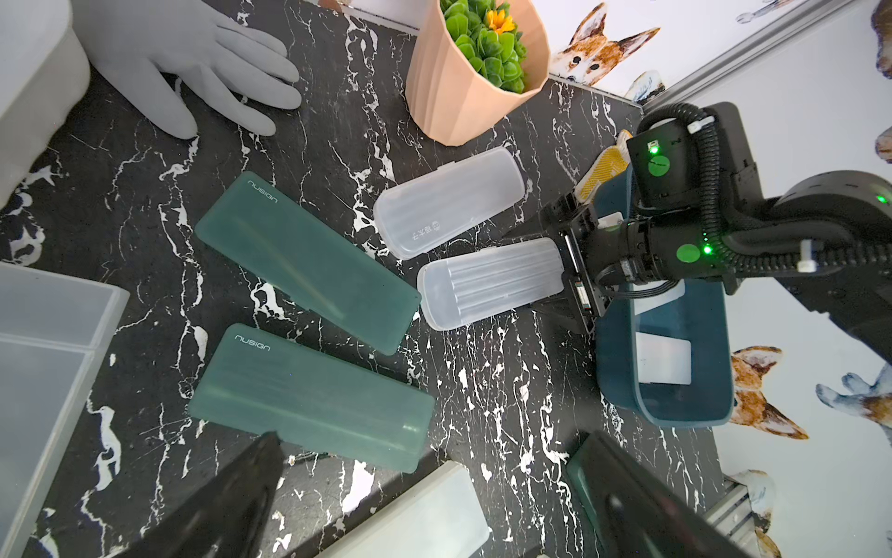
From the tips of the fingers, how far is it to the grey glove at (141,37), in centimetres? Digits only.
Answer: 36
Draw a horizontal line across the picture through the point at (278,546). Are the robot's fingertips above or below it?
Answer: above
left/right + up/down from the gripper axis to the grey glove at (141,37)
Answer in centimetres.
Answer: left by 24, then up by 13
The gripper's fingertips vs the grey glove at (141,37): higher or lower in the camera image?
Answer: lower
